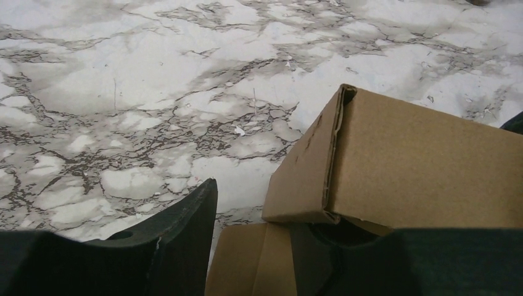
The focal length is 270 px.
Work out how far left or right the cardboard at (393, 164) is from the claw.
3.6 cm right or so.
